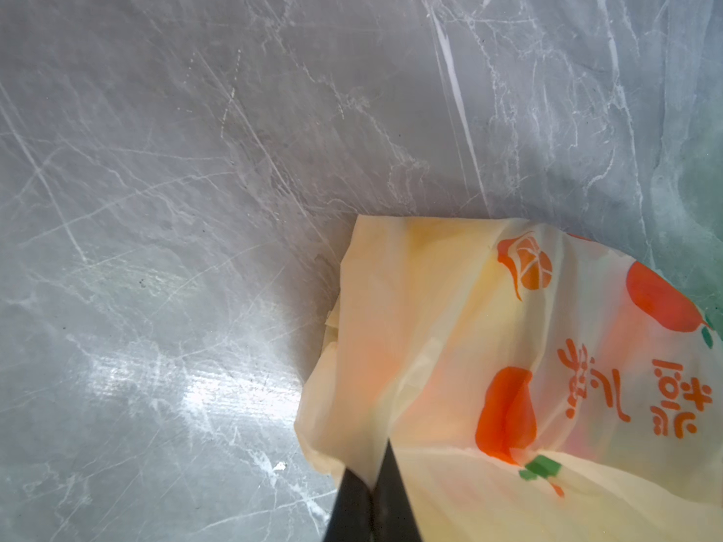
the spot at pixel column 233, row 461 distance from lens: 211 mm
sensor-to-spot at pixel column 82, row 232 distance: 163 mm
the spot at pixel column 643, row 373 depth: 170 mm
the spot at pixel column 692, row 286 to the spot at pixel column 62, row 267 depth separation: 140 mm
line length the spot at pixel column 692, row 286 to the spot at pixel column 643, row 373: 218 mm
range to the spot at pixel column 288, row 278: 195 mm
depth at the spot at pixel column 414, row 155: 200 mm
Euclidean the spot at pixel column 414, row 155–the spot at pixel column 288, row 278: 103 mm
